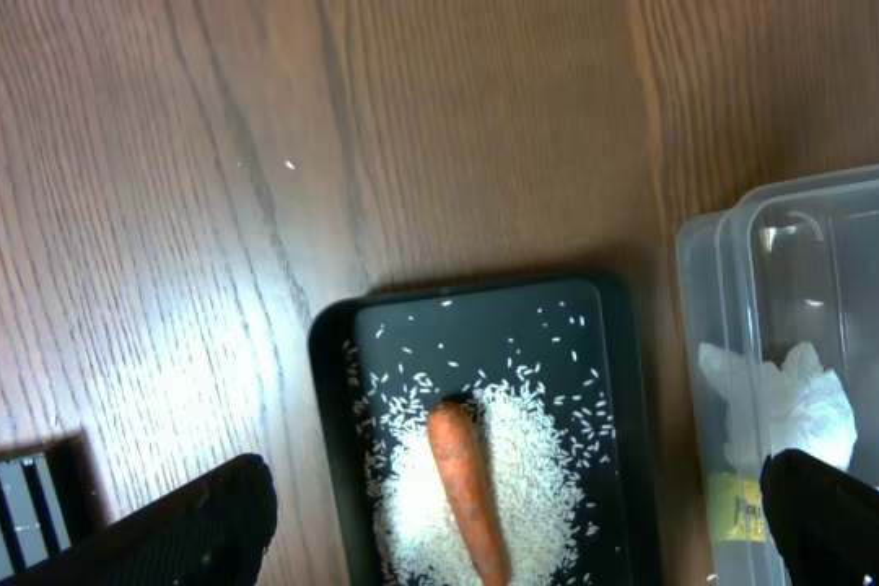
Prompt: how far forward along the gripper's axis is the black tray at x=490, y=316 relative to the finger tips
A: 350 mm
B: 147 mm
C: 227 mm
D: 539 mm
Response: C

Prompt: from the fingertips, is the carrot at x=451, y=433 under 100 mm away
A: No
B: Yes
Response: A

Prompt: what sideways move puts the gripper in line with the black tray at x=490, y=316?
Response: Left: 15 mm.

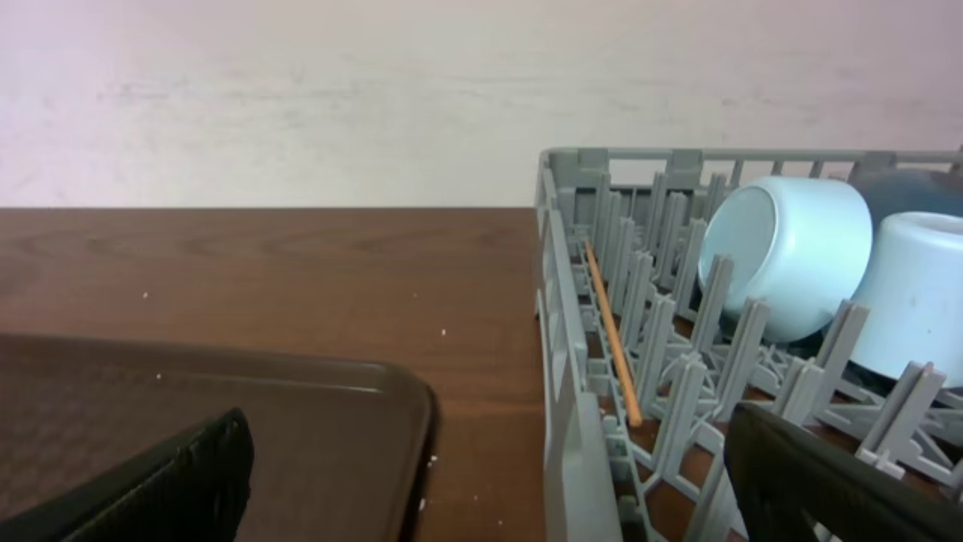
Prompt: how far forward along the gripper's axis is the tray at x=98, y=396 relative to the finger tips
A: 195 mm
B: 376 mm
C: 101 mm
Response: A

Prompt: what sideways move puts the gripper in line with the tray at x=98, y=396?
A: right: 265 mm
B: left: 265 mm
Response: B

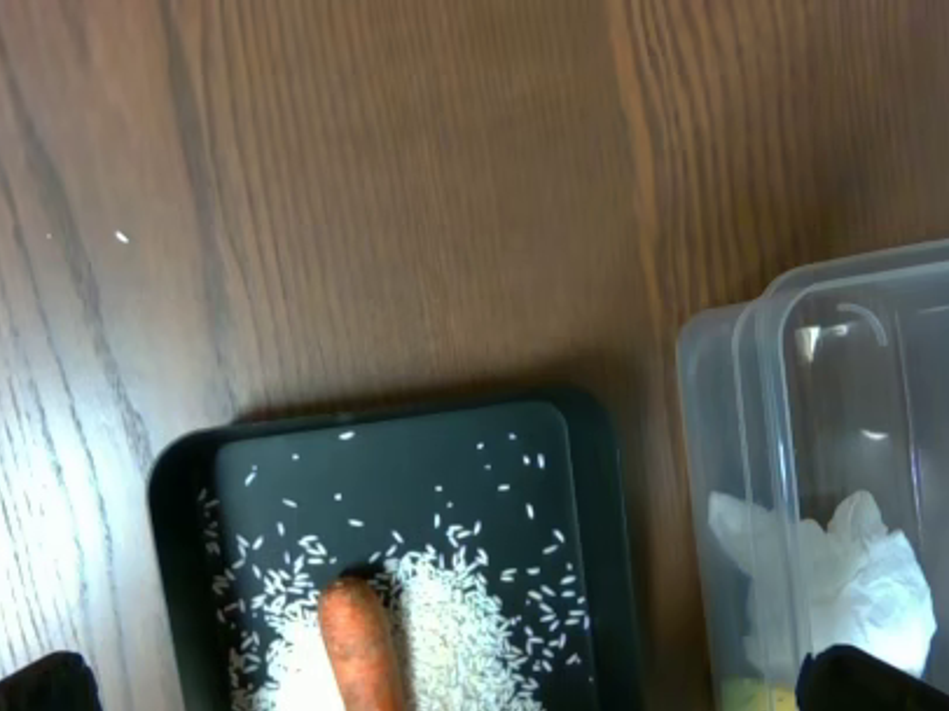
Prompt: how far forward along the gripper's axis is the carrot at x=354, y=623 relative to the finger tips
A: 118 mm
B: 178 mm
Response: B

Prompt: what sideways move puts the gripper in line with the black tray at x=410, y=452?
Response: Left: 15 mm.

